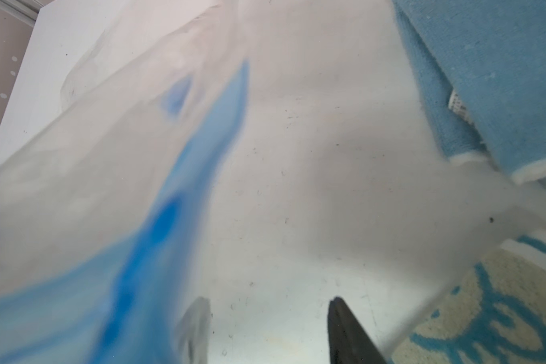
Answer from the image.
Using the camera on the wrist, should the hand be nudged up or down to point right at the beige patterned towel @ 500,335?
A) down B) up
=> A
Horizontal alignment with the beige patterned towel @ 500,335 requires moving which way, left or right?
A) left B) right
=> B
Along the tool's pointing axis, how far past the tip is the beige patterned towel @ 500,335, in centimetres?
=> 0.8 centimetres
